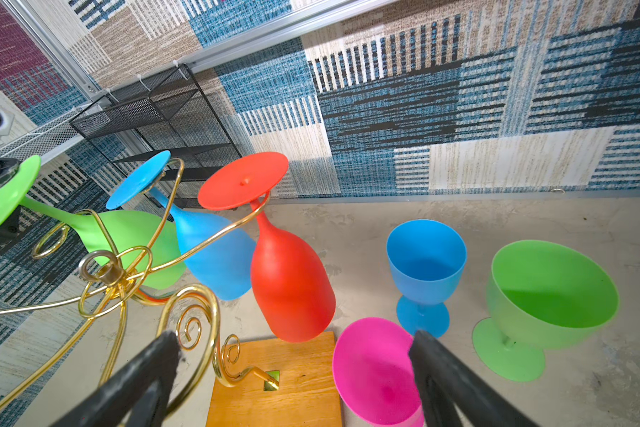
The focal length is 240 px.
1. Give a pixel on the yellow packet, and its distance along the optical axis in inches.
No yellow packet in this image
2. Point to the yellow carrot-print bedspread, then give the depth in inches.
Yellow carrot-print bedspread not visible
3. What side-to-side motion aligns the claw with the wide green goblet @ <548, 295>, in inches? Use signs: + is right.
11.0
